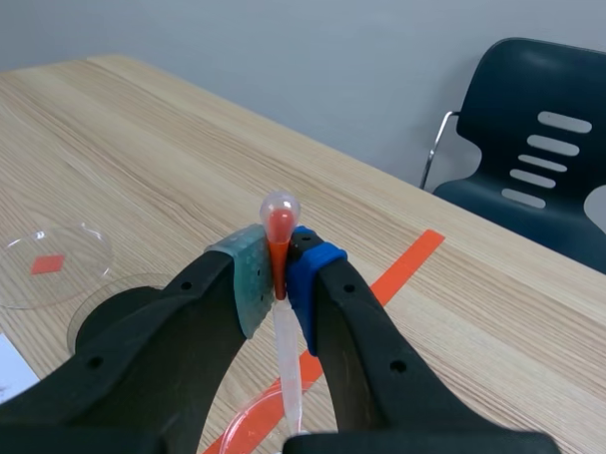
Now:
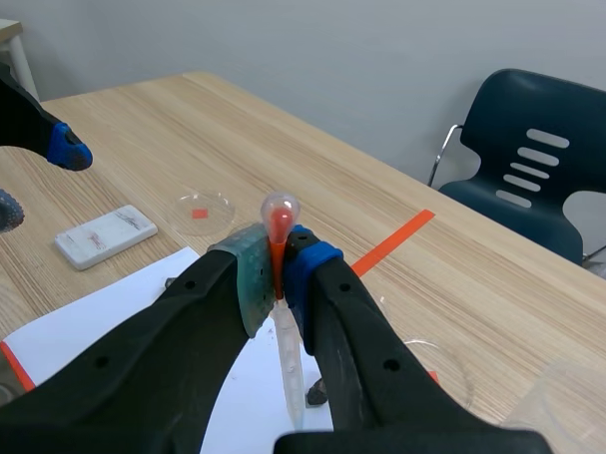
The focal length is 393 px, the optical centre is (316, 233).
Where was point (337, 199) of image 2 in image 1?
hidden
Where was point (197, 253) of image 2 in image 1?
[16, 345]
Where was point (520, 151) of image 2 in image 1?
[531, 139]
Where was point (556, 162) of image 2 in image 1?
[576, 150]
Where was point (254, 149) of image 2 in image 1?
[167, 151]
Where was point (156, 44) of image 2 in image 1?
[70, 29]
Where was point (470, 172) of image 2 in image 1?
[469, 168]
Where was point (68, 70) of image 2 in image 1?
out of view
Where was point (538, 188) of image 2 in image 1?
[553, 183]
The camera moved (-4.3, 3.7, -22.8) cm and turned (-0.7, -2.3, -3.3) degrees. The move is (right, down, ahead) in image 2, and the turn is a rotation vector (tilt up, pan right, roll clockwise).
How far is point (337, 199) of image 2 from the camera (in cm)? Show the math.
Match in image 1: hidden, so can't triangulate
Estimated depth: about 62.4 cm
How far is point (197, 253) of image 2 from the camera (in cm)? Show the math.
Match in image 1: (16, 345)
Lens distortion: small
Without the rotation = (16, 345) rotated by (0.7, 2.3, 3.3) degrees = (36, 320)
Shift in x = 36 - 197 = -161 px
Pixels from centre = 36 - 316 = -280 px
Depth = (focal length * move right - pixels from centre * move ahead) / shift = (393 * (-4.3) - (-280) * (-22.8)) / (-161) = (-1689.9 - 6384) / (-161) = -8073.9 / (-161) = 50.1 cm
